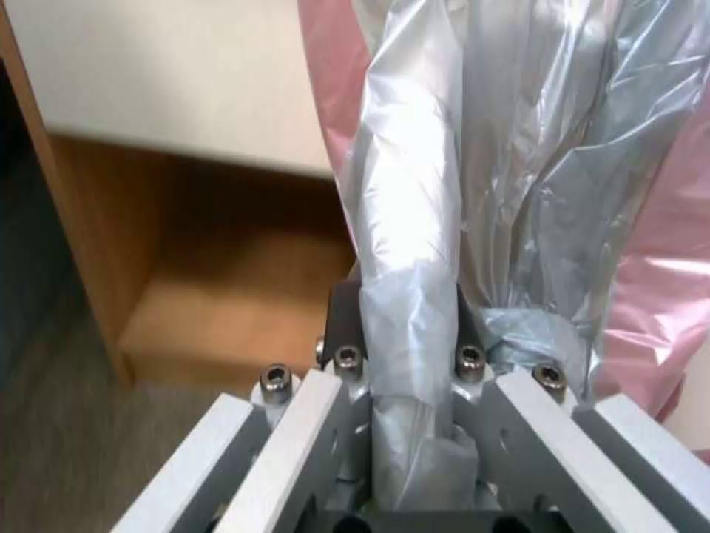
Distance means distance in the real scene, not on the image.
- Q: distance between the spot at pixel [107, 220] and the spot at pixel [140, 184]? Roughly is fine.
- approx. 67 mm
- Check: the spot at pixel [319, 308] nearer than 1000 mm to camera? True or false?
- true
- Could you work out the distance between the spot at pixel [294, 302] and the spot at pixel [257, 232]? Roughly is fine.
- approx. 125 mm
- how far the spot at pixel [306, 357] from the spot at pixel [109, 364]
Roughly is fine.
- approx. 278 mm
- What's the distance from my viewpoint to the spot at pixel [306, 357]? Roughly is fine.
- approx. 463 mm
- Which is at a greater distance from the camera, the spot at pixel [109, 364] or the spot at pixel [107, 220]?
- the spot at pixel [109, 364]
